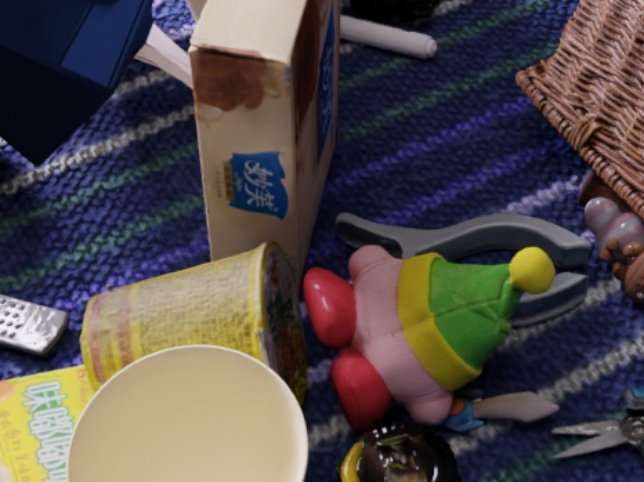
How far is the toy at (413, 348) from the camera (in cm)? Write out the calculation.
Edge pixels: (302, 284), (553, 283)
Real size ≈ 13.9 cm
Apparent size = √((553 - 302)² + (284 - 283)²) = 251 px
Focal length ≈ 1270 px
Depth = focal length · real size / apparent size = 1270 · 13.9 / 251 = 70.3 cm
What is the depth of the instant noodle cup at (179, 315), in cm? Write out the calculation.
Edge pixels: (82, 325), (303, 325)
Real size ≈ 12.4 cm
Apparent size = 303 - 82 = 221 px
Depth = focal length · real size / apparent size = 1270 · 12.4 / 221 = 71.3 cm
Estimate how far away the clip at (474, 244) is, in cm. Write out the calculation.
Edge pixels: (340, 212), (553, 318)
Real size ≈ 14.4 cm
Apparent size = √((553 - 340)² + (318 - 212)²) = 238 px
Depth = focal length · real size / apparent size = 1270 · 14.4 / 238 = 76.8 cm
